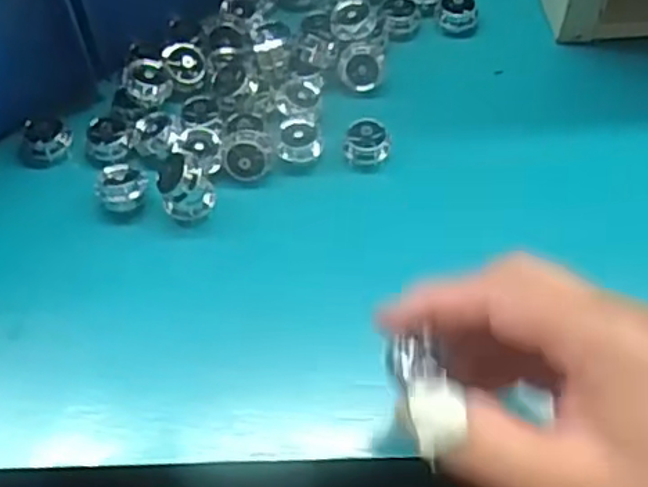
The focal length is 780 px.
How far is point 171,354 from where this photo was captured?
13.57 inches

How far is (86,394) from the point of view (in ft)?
1.07

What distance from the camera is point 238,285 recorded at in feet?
1.21

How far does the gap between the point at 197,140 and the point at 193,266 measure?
6.6 centimetres

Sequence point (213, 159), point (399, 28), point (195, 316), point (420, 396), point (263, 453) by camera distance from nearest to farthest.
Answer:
point (420, 396)
point (263, 453)
point (195, 316)
point (213, 159)
point (399, 28)

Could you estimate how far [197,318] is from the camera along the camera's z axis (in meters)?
0.36

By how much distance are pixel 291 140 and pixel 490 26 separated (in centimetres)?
15.3

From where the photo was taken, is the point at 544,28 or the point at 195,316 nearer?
the point at 195,316

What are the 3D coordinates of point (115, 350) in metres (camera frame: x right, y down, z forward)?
(-0.092, 0.047, 0.343)

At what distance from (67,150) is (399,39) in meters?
0.19

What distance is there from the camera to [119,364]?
1.112 ft

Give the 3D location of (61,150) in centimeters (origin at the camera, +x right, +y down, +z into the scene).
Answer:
(-13.5, -4.8, 40.5)

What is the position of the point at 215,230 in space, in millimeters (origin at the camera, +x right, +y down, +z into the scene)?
(-53, -6, 380)

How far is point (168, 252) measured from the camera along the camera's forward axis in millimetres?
374

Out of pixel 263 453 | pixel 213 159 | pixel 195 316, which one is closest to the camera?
pixel 263 453

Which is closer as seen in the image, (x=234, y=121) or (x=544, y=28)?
(x=234, y=121)

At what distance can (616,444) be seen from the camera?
227 mm

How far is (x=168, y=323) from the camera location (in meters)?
0.35

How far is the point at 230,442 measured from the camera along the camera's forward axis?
0.32 meters

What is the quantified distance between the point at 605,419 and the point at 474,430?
0.04 metres

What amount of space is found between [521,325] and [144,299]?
0.18m

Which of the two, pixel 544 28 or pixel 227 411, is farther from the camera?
pixel 544 28

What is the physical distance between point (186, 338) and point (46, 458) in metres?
0.08
